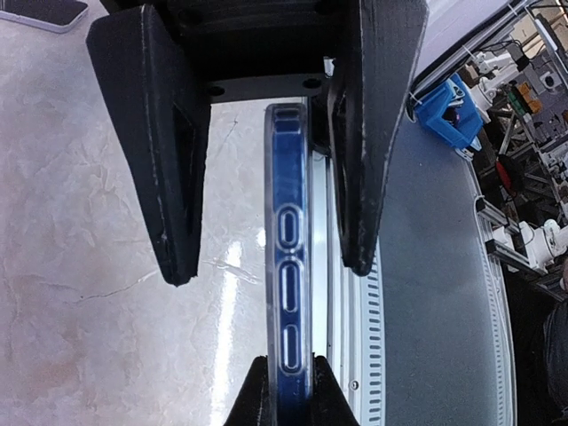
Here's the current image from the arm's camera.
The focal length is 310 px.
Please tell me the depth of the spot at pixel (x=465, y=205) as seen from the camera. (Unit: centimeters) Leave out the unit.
63.9

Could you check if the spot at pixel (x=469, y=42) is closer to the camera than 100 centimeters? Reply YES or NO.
YES

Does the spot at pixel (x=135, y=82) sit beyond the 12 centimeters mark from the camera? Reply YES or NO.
NO

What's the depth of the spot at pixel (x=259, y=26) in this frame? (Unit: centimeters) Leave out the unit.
8.1

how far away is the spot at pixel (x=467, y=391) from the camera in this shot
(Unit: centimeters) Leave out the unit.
39.4

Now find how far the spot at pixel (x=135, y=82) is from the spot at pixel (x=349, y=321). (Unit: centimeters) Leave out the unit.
32.9

